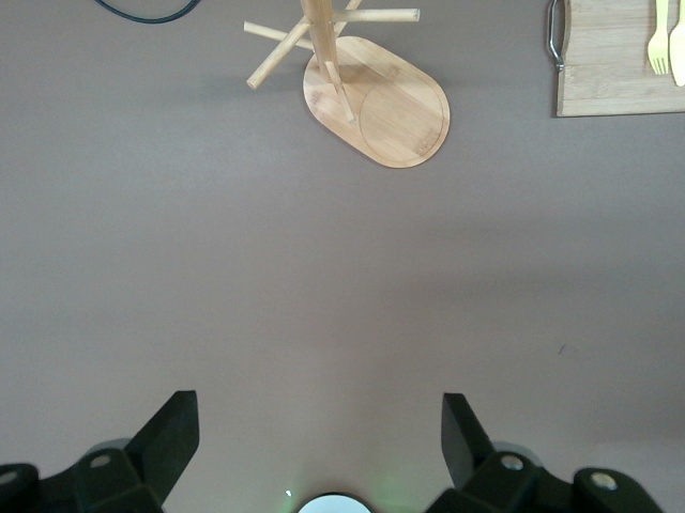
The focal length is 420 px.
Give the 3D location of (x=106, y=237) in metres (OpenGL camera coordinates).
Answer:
(-0.370, 0.036, -0.637)

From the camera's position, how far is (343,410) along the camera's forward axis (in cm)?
69.0

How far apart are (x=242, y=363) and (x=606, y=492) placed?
25.07 inches

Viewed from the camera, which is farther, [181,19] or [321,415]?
[321,415]

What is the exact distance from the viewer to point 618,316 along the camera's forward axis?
65.5cm

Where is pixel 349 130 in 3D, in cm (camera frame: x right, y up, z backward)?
(0.5, 18.7, -59.4)

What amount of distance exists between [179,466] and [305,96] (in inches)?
21.31

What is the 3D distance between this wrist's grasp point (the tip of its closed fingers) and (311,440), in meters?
0.592

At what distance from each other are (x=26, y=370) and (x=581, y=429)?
0.932m

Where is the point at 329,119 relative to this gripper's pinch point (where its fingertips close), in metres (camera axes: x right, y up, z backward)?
(-0.014, 0.265, -0.426)

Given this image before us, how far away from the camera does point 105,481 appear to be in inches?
3.88

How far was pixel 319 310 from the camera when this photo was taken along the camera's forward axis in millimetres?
657

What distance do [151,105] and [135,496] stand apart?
2.064 feet

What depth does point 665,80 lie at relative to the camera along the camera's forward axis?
0.571 metres

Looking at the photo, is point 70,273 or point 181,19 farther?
point 70,273

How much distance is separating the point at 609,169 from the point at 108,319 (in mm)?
808

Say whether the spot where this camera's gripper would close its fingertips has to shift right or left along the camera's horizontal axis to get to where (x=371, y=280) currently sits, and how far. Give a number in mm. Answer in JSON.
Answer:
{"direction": "right", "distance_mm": 51}

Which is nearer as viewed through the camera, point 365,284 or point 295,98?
point 295,98

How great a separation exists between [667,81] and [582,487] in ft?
2.254

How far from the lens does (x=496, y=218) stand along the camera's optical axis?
62.7 cm

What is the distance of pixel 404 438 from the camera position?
2.295 ft

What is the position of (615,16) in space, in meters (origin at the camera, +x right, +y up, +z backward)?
(0.364, 0.331, -0.556)

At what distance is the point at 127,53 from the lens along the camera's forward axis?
1.922 ft

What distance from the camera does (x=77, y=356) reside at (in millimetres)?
675

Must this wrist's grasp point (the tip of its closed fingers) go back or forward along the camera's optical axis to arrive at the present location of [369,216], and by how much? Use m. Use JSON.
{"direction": "forward", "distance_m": 0.464}
